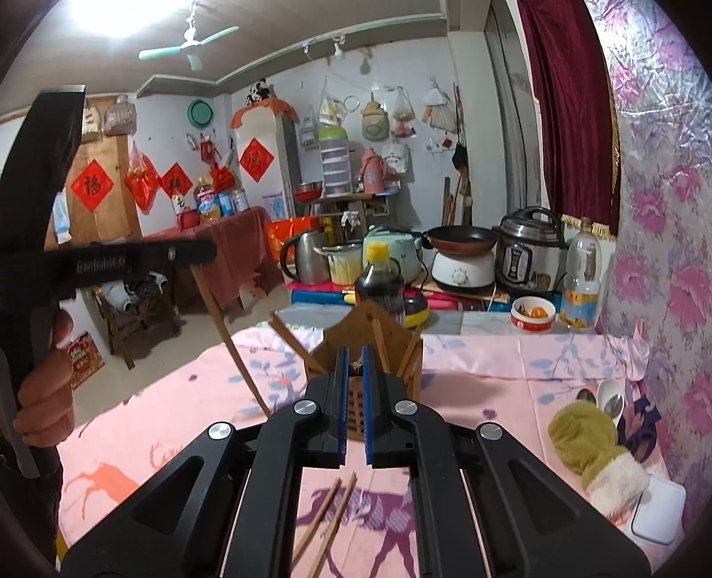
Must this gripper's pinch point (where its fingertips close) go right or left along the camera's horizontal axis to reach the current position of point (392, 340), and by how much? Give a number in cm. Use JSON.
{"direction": "right", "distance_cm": 4.7}

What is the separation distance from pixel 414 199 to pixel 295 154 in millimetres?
1243

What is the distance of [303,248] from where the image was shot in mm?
1117

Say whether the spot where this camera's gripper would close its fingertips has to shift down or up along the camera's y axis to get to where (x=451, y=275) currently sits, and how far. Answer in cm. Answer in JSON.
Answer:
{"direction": "up", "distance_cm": 6.5}

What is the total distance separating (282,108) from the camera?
2142 mm

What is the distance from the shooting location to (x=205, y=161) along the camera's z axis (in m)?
2.502

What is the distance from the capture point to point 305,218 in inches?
82.61

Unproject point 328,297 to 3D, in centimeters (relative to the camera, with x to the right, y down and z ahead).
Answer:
(-10.6, 5.0, 103.9)

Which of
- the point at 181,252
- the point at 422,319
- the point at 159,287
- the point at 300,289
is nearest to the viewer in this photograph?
the point at 181,252

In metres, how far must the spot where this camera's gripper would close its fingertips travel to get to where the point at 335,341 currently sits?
0.263

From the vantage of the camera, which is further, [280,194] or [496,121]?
[280,194]

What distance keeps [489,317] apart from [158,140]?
118.45 inches

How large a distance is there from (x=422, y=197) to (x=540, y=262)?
5.715 ft

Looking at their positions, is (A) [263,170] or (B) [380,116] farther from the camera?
(A) [263,170]

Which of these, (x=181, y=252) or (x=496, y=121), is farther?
(x=496, y=121)

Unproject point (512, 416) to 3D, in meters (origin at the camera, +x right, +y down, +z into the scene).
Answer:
(0.246, 0.208, 0.343)

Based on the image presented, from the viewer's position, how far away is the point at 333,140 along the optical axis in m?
1.995

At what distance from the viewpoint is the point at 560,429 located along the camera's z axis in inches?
9.52

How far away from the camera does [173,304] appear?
2.036 m

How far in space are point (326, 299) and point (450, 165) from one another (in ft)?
5.858

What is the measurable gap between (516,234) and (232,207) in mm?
1915

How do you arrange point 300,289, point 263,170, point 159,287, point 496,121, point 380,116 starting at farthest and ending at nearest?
point 263,170 > point 380,116 > point 496,121 > point 159,287 > point 300,289

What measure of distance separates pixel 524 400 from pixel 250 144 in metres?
2.774

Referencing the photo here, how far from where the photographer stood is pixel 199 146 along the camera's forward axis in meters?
2.389

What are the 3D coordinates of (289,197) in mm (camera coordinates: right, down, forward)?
(-631, -813, 2422)

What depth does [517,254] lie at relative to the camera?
2.495 ft

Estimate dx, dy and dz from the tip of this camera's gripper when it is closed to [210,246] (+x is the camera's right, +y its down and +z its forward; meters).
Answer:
(-0.102, -0.063, 0.039)
